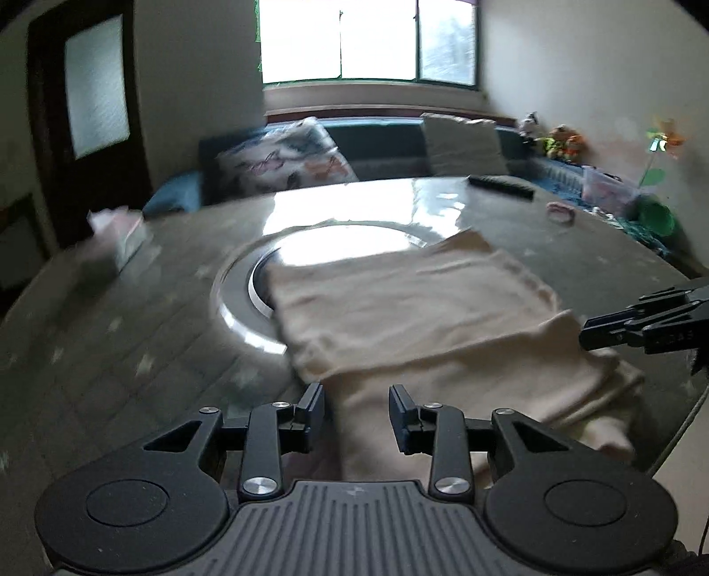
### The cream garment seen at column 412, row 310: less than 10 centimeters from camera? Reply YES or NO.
NO

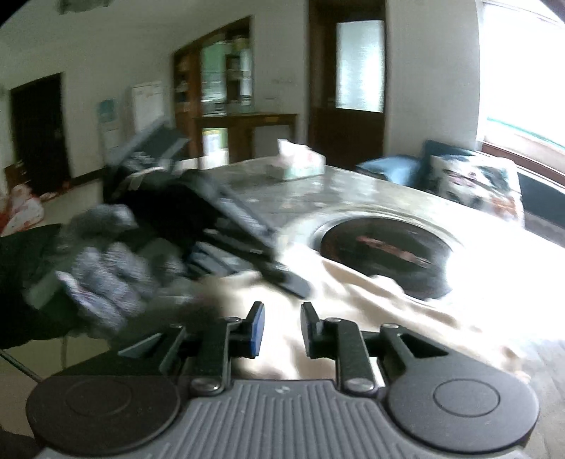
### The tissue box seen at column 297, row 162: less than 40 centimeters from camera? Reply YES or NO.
NO

